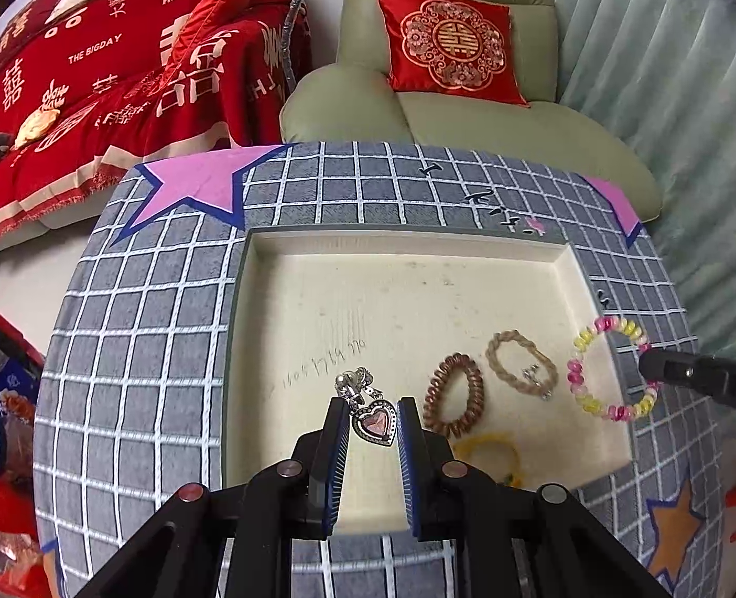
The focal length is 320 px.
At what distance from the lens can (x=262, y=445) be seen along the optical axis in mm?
188

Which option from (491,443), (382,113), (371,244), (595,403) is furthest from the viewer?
(382,113)

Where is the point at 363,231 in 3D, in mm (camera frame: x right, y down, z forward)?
(-4, -53, 254)

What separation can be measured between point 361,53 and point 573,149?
2.189 feet

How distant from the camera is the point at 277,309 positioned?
240 mm

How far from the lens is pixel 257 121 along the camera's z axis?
65.4 cm

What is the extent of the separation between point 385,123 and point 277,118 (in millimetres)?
279

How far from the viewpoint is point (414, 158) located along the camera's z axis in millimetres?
364

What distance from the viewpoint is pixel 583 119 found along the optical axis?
2.483 ft

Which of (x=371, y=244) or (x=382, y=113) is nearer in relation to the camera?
(x=371, y=244)

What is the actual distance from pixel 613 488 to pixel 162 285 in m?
0.43

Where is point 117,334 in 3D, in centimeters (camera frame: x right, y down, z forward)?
(-21.7, 2.6, 21.7)

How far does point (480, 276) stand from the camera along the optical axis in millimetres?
275

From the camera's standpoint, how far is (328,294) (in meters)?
0.25

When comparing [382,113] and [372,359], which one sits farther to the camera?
[382,113]

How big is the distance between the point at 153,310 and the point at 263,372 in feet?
0.39

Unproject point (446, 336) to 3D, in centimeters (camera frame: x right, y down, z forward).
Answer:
(6.0, 2.8, 24.1)

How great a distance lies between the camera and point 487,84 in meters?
0.73

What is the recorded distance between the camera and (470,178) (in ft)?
1.16

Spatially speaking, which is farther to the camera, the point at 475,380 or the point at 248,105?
the point at 248,105

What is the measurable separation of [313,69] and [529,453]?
58.57 inches

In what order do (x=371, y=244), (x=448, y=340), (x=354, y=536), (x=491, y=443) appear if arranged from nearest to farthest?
1. (x=354, y=536)
2. (x=491, y=443)
3. (x=448, y=340)
4. (x=371, y=244)

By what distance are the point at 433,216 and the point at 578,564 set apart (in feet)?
1.00
